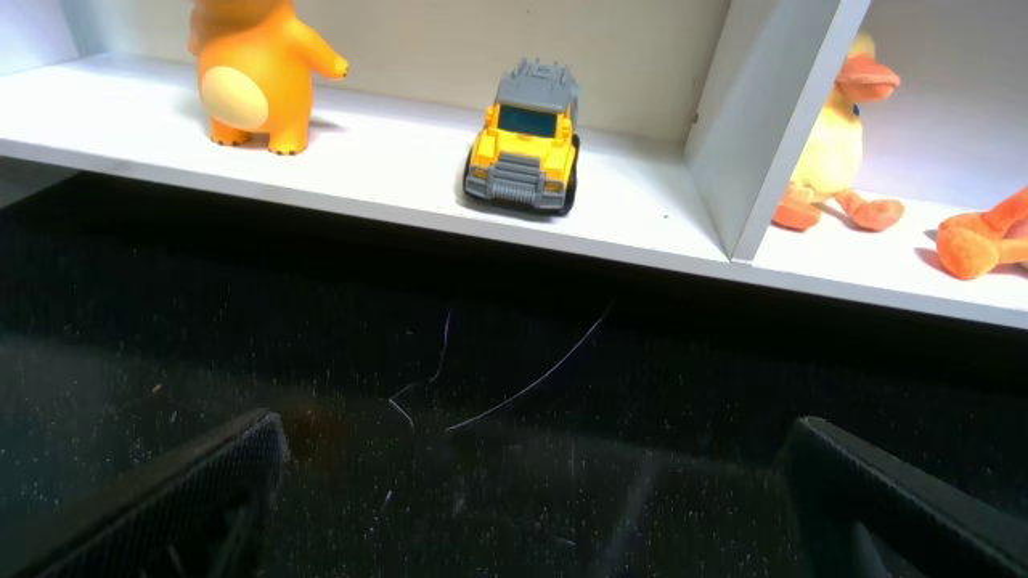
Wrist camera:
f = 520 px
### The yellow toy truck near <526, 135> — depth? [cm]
28.5

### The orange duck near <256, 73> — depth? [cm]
29.5

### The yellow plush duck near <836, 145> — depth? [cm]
33.0

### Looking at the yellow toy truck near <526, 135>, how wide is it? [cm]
5.3

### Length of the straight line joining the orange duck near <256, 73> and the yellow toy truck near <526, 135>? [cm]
15.9

